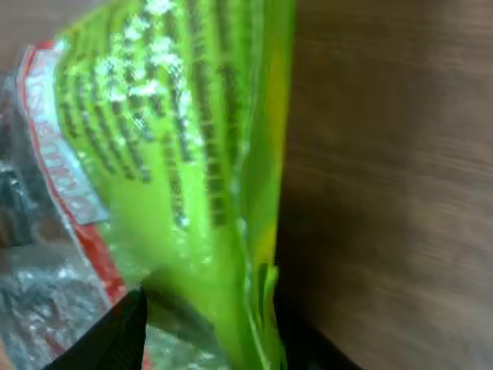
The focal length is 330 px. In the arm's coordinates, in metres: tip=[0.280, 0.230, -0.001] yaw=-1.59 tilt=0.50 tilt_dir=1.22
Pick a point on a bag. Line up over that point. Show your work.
Bag: at (167, 154)
Spot straight below the gripper: (204, 306)
Error right in the picture: about 0.001 m
Error up in the picture: about 0.047 m
Picture right, in the arm's axes = (cos(yaw), sin(yaw)) = (cos(-1.59), sin(-1.59)) = (-0.019, -1.000)
Picture up, in the arm's axes = (-sin(yaw), cos(yaw)) = (1.000, -0.019)
Move = error right * picture right + error up * picture up = 0.001 * (-0.019, -1.000) + 0.047 * (1.000, -0.019) = (0.047, -0.002) m
New position = tip + move = (0.280, 0.230) + (0.047, -0.002) = (0.327, 0.228) m
Length of the move = sqrt(0.047^2 + (-0.002)^2) = 0.047 m
Lined up before the move (within 0.02 m)? 0.047 >= 0.02, so no
